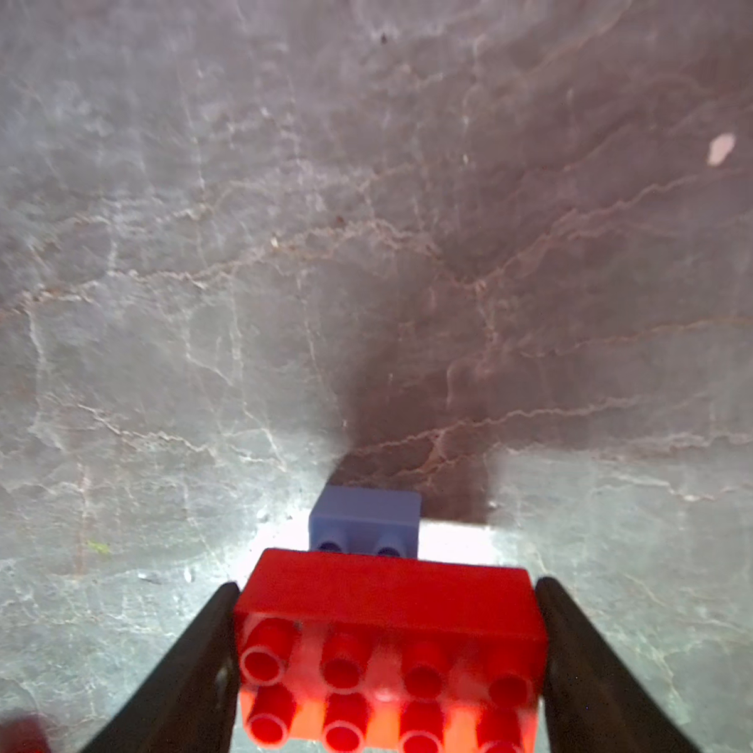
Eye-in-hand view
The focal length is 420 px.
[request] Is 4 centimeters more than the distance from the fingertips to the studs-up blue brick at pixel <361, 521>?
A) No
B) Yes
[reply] B
